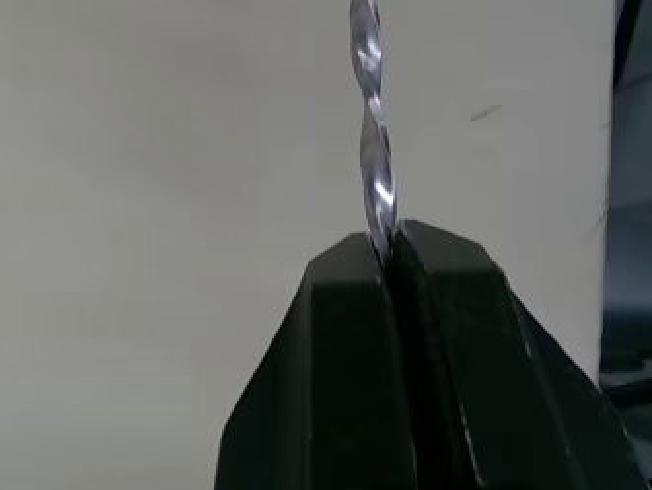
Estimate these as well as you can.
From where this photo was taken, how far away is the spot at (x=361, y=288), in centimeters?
about 7.3 centimetres
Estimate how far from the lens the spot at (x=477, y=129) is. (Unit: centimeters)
about 22.7 centimetres
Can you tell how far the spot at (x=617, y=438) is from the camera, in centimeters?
about 6.5 centimetres
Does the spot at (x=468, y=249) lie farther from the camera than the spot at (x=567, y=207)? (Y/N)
N
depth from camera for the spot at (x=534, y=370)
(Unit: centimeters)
about 6.8 centimetres
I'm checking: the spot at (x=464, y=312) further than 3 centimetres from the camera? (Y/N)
Y
